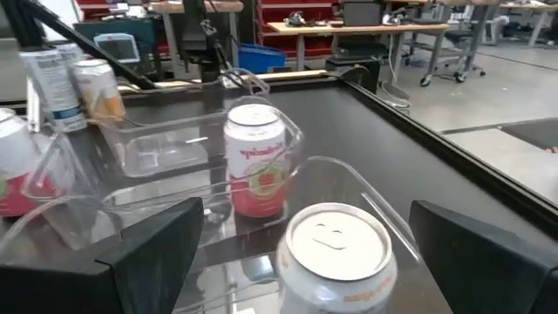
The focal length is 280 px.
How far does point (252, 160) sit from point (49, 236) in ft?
0.62

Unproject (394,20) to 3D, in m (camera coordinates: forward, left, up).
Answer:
(2.475, -0.997, 1.218)

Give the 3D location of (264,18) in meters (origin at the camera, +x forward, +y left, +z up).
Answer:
(2.496, 0.145, 1.240)

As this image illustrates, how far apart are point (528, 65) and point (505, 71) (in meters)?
0.53

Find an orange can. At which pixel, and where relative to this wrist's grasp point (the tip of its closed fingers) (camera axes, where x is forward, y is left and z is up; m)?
[336, 249], offset (0.032, -0.017, -0.026)

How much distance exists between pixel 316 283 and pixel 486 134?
8.178ft

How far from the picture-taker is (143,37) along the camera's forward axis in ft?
6.85

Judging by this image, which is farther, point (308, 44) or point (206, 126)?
point (308, 44)

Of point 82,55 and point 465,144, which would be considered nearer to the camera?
point 82,55

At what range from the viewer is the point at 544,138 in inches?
80.14

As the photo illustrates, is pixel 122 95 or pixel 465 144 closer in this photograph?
pixel 122 95

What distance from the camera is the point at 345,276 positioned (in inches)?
5.03

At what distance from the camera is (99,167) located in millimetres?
440

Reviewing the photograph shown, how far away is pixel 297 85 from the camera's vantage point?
2.507ft

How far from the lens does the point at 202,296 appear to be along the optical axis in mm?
257

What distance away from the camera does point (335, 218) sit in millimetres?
162

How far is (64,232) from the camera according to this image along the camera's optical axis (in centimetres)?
23.5

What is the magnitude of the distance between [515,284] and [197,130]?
533 millimetres
